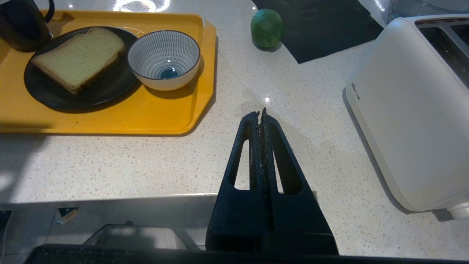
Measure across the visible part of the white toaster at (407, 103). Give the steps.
Real size ≈ 24.2 cm
Edge pixels: (407, 17), (407, 208)
Size in the image = 208 − 17 = 191 px
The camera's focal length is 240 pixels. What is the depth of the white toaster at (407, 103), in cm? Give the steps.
Depth = focal length × real size ÷ size in the image = 240 × 24.2 ÷ 191 = 30.4 cm
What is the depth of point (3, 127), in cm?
36.5
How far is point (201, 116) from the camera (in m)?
0.394
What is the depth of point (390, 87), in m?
0.307
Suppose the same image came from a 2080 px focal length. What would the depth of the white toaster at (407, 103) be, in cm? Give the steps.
Depth = focal length × real size ÷ size in the image = 2080 × 24.2 ÷ 191 = 263.5 cm
